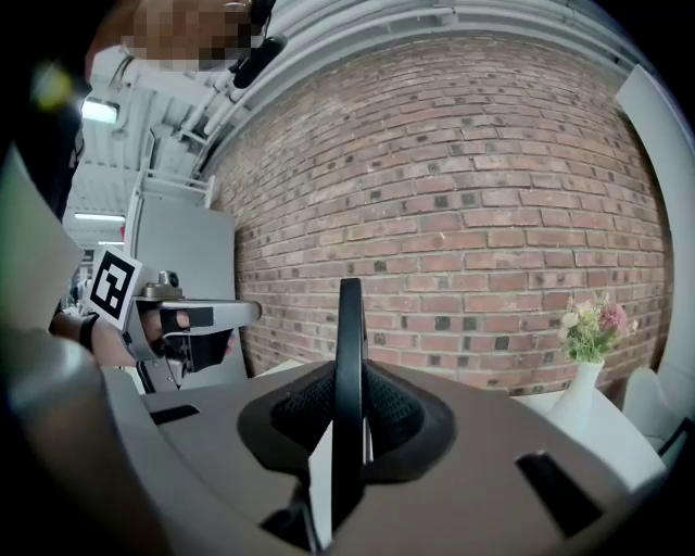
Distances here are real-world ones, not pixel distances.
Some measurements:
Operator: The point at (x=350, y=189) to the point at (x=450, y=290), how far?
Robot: 0.482 metres
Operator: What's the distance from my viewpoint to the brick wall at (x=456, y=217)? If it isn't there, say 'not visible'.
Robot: 0.411 metres
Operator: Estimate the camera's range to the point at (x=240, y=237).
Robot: 0.925 metres
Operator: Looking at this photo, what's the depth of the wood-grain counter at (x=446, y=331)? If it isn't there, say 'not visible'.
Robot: not visible
